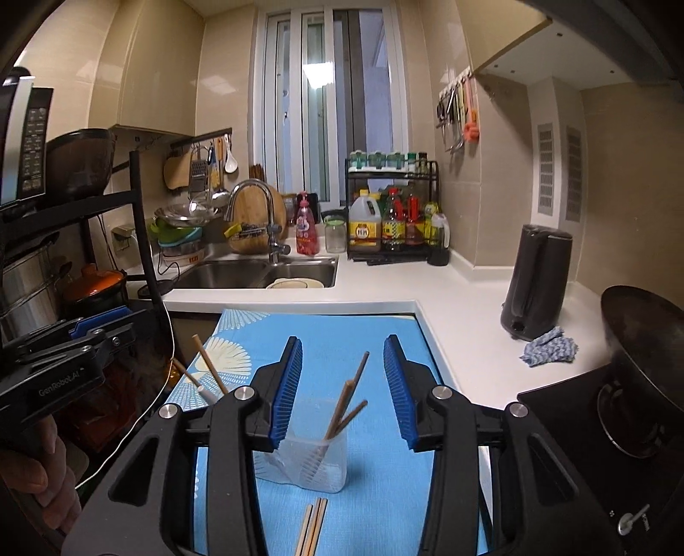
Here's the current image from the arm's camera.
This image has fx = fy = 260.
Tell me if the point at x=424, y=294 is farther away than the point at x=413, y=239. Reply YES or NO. NO
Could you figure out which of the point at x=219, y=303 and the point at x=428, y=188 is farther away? The point at x=428, y=188
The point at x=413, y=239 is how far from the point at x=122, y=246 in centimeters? 127.5 cm
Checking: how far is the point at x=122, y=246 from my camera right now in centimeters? 83.7 cm
